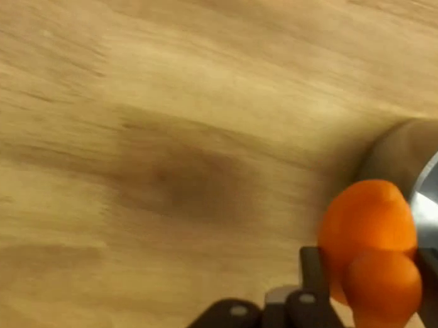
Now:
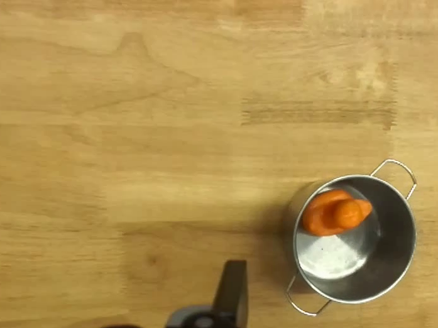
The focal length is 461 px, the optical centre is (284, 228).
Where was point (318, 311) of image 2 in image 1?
hidden
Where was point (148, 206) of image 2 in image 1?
[174, 90]
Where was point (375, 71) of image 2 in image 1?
out of view
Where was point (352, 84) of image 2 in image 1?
out of view
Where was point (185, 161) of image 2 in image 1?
[249, 32]
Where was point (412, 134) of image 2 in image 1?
out of view
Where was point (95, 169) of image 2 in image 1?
[99, 1]
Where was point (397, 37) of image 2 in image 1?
out of view
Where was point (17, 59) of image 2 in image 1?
out of view
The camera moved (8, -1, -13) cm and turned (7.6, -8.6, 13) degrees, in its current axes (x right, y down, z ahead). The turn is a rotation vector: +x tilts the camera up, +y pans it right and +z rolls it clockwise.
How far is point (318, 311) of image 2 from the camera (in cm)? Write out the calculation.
Match in image 1: hidden, so can't triangulate
Depth ≈ 40.6 cm
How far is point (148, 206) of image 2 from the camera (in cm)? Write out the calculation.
Match in image 1: (174, 90)
Lens distortion: small
Corrected for the turn = (174, 90) rotated by (-7.6, 8.6, -13) degrees = (227, 176)
Shift in x = 227 - 148 = 79 px
Pixels from centre = 227 - 284 = -57 px
Depth = (focal length · move right - pixels from centre · move ahead) / shift = (461 · 8 - (-57) · (-13)) / 79 = (3688 - 741) / 79 = 2947 / 79 = 37.3 cm
